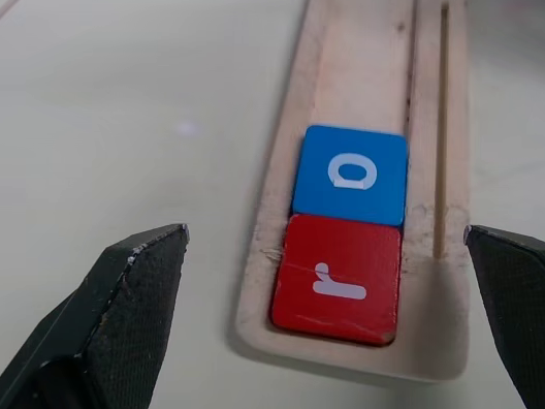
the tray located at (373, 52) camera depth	14.5 centimeters
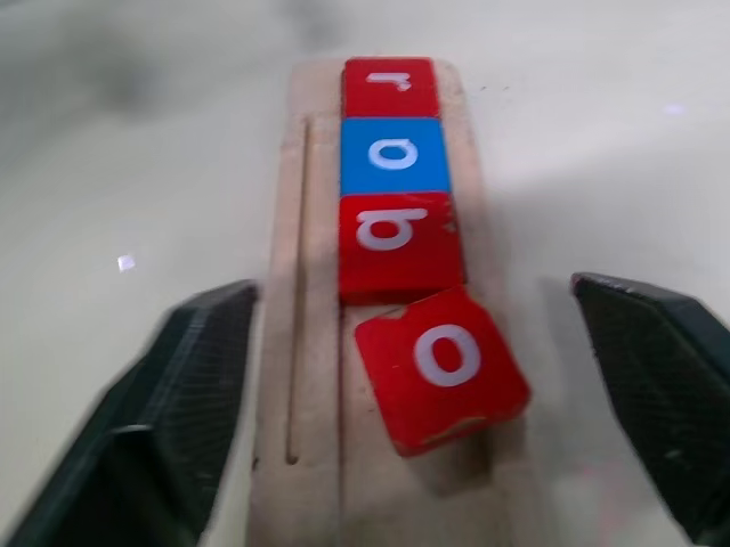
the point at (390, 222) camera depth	11.8 centimeters
